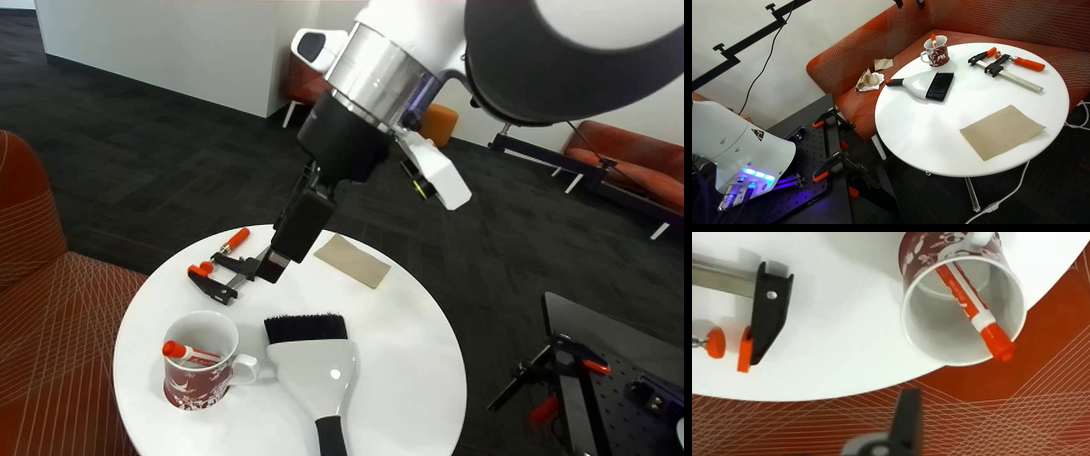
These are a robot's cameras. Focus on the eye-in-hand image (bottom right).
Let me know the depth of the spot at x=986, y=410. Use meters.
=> That's 0.953m.
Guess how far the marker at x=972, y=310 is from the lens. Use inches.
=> 13.8in or so.
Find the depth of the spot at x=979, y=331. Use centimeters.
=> It's roughly 35.2cm from the lens.
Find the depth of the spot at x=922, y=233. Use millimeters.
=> I'd estimate 369mm.
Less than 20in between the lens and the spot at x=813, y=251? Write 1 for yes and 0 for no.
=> 1
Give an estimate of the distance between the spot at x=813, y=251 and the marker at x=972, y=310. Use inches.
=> My estimate is 5.8in.
